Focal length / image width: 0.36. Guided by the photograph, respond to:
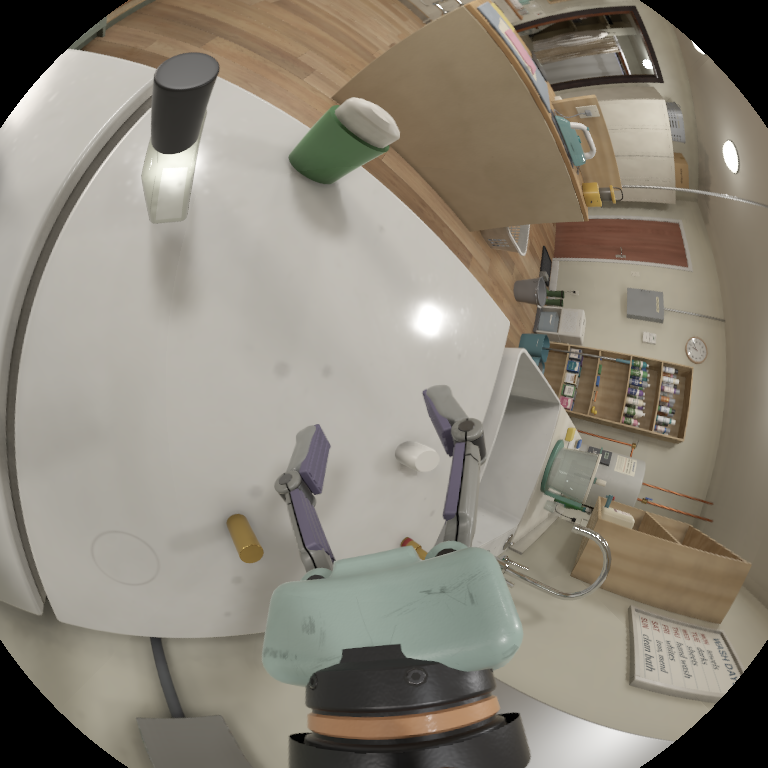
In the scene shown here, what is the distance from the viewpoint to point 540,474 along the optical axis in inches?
35.39

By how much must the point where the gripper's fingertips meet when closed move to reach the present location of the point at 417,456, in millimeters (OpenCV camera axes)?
(43, 61, 185)

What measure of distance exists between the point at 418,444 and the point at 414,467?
31mm

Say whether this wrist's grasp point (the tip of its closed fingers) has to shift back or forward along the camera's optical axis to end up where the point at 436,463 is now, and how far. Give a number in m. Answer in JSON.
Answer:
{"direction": "forward", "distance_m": 0.214}

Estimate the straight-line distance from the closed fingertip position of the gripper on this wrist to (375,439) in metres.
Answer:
0.183

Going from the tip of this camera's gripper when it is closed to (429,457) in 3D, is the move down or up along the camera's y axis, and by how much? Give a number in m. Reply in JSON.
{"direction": "down", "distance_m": 0.067}

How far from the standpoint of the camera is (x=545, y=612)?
1.528ft

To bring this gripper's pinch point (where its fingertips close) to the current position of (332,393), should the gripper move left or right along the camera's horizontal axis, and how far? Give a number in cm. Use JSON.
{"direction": "left", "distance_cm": 4.4}

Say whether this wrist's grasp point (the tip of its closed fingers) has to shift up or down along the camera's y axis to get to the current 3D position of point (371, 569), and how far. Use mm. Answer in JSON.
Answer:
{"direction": "down", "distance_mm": 19}

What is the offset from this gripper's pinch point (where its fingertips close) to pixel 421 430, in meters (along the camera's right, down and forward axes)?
(0.053, 0.038, 0.230)

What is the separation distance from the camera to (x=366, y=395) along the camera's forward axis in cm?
28.6

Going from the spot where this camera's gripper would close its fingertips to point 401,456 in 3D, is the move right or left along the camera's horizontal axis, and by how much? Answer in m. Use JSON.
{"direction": "right", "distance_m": 0.025}

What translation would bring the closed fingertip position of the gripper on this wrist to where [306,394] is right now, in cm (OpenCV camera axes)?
(-6.5, -1.4, 11.3)

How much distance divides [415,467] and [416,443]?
3.4cm

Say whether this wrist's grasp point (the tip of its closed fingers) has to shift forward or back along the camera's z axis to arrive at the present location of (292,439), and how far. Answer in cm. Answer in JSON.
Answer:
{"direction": "forward", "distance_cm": 11.1}

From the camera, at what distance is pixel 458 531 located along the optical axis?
6.6 cm

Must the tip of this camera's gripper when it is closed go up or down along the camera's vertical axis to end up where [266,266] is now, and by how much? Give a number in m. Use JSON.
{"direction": "up", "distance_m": 0.116}

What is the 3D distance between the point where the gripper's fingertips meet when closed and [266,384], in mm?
128

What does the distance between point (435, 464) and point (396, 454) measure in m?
0.055

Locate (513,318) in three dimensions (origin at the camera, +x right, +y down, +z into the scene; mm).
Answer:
(1227, -621, 2392)
